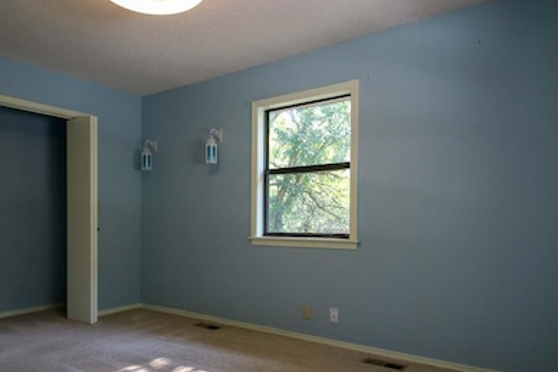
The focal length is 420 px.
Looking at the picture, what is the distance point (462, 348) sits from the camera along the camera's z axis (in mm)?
3012

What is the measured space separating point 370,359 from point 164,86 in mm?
3442

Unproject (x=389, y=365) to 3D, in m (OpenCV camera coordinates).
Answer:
(0.78, 1.30, 3.04)

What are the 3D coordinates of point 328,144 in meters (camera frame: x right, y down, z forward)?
(0.41, -0.35, 3.79)

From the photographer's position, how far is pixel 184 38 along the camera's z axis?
3.43 meters

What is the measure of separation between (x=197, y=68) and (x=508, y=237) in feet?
9.75

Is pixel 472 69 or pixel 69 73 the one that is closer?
pixel 472 69

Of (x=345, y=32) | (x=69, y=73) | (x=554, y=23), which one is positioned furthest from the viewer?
(x=69, y=73)

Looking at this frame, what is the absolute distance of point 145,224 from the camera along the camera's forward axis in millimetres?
4813

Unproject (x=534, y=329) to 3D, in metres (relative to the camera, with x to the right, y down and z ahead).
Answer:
(1.59, 0.92, 2.80)

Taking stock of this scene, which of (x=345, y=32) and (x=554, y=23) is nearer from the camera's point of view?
(x=554, y=23)

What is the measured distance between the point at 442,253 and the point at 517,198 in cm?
58

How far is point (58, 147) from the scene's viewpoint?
4.79 metres

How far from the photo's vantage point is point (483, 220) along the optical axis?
9.86 ft

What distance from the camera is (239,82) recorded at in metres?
4.26

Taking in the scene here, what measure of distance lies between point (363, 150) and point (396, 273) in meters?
1.00

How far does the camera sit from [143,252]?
4.81m

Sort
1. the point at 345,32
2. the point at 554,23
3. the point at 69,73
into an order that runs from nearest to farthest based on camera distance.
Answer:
1. the point at 554,23
2. the point at 345,32
3. the point at 69,73

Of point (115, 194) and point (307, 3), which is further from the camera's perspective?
point (115, 194)

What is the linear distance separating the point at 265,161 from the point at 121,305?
234 centimetres

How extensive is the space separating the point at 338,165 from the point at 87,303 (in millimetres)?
2761

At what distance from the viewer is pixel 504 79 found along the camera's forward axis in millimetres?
3018

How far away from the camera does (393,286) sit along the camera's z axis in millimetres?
3290
